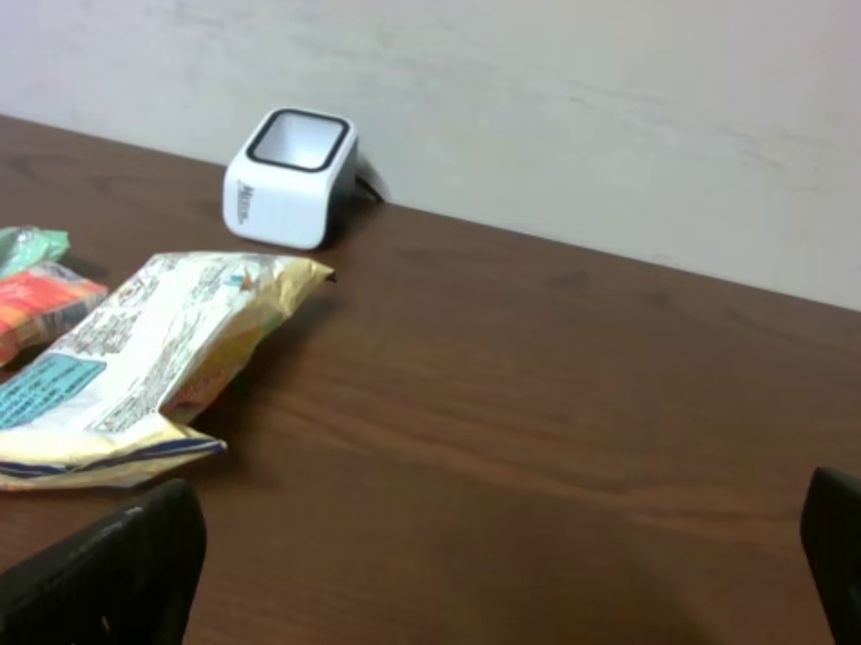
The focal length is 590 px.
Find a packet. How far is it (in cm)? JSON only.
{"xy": [77, 426], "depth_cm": 24.5}
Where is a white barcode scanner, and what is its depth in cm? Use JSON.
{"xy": [290, 174], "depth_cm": 48.4}
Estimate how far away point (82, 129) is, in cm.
64.1
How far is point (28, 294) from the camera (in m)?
0.336
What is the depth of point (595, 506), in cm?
31.8
